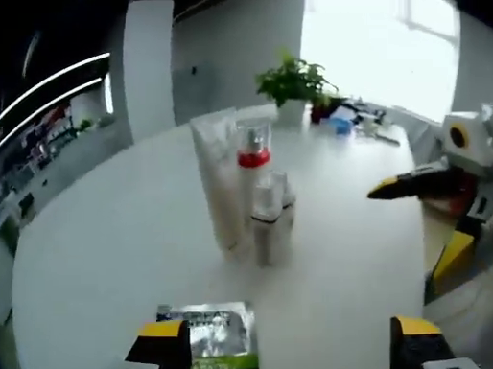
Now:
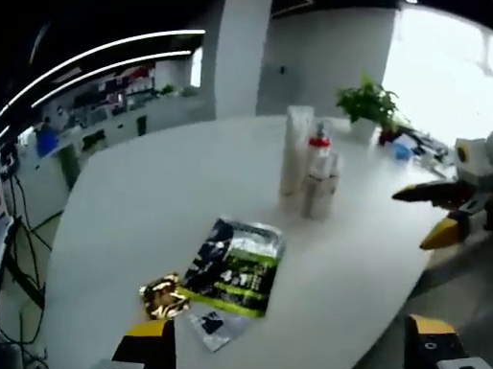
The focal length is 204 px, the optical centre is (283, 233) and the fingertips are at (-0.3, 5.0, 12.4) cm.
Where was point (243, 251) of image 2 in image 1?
[209, 359]
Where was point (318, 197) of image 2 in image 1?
[275, 242]
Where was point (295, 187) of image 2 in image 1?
[238, 231]
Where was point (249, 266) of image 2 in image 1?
out of view
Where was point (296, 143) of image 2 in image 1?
[221, 171]
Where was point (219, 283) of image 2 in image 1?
out of view
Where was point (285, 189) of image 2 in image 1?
[226, 241]
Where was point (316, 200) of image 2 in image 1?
[273, 246]
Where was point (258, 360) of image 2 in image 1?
out of view
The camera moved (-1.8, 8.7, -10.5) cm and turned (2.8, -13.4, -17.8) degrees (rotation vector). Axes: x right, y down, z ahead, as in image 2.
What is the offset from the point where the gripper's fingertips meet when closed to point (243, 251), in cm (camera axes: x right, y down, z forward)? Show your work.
Same point in image 1: (209, 359)
Lens distortion: too large to triangulate
Depth: about 28.5 cm
Right of the camera = (x - centre x) * depth / focal length = (243 - 283) * 28.5 / 204 = -5.6 cm
Down from the camera = (y - centre y) * depth / focal length = (251 - 233) * 28.5 / 204 = 2.5 cm
Offset = (right, down, depth) - fingertips = (-5.6, 2.5, 28.5) - (-0.3, 5.0, 12.4) = (-5.3, -2.5, 16.1) cm
If I closed now, would that point be between the fingertips? no
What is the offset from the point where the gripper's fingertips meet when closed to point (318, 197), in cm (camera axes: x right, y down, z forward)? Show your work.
Same point in image 1: (275, 242)
Lens distortion: small
Corrected for the turn = (275, 242) rotated by (-2.8, 13.4, 17.8) degrees = (318, 257)
Disparity in y = 257 - 197 = 60 px
Pixels from centre = 257 - 233 = 24 px
Depth = (focal length * move down - pixels from centre * move ahead) / disparity = (204 * 8.7 - 24 * (-10.5)) / 60 = (1774.8 - (-252)) / 60 = 2026.8 / 60 = 33.8 cm
Right of the camera: about 6.0 cm
Down from the camera: about -6.1 cm
Offset = (right, down, depth) - fingertips = (6.0, -6.1, 33.8) - (-0.3, 5.0, 12.4) = (6.3, -11.1, 21.4) cm
If I closed now, would that point be between the fingertips? no
